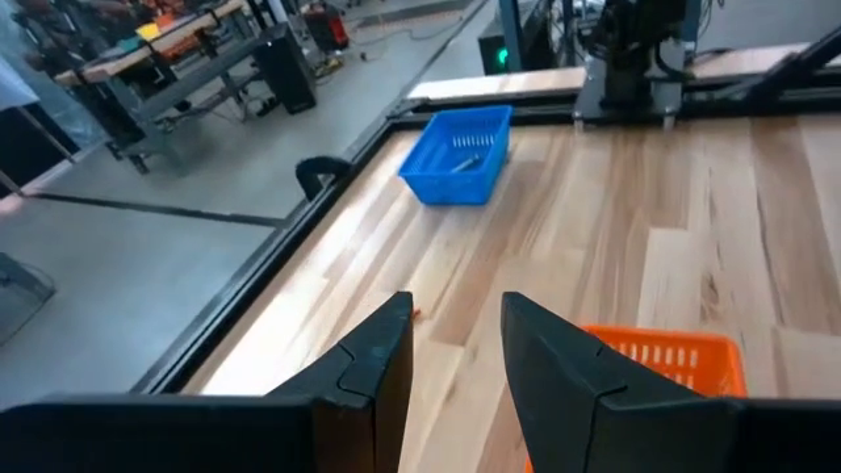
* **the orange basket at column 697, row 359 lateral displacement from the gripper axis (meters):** right: 0.165
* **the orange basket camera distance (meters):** 0.270
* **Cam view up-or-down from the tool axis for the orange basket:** down
